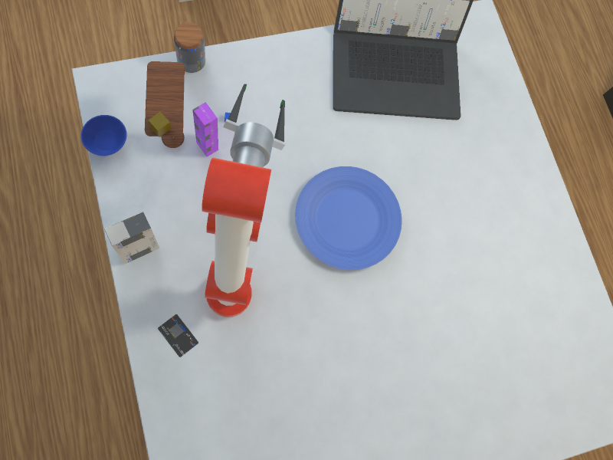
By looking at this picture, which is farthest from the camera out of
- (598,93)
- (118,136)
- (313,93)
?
(598,93)

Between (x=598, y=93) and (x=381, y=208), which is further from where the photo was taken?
(x=598, y=93)

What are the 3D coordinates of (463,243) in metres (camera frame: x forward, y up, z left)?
(1.550, -0.034, -0.401)

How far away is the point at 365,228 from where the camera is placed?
5.002 ft

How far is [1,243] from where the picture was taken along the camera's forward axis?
6.845 ft

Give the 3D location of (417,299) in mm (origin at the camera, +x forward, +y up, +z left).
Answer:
(1495, -170, -274)

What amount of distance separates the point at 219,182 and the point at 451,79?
40.30 inches

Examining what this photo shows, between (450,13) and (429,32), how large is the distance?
7.6 cm

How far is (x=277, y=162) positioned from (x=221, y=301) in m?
0.393

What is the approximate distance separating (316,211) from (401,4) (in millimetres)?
593

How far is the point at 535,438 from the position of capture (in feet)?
4.721

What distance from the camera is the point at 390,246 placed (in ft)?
4.934

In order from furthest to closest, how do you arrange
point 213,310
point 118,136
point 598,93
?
point 598,93
point 118,136
point 213,310

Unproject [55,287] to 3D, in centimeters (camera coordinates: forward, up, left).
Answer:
(206.9, -19.4, 85.2)

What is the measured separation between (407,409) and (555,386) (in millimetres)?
377

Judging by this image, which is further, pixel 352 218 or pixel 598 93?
pixel 598 93

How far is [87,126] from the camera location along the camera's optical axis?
1.483 meters

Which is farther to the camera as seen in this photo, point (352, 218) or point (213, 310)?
point (352, 218)

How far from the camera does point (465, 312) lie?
1501 millimetres

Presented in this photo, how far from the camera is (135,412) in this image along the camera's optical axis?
1993 mm

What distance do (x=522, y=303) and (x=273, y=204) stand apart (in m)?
0.669

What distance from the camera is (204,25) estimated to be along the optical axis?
2412mm

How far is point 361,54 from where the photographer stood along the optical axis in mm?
1649
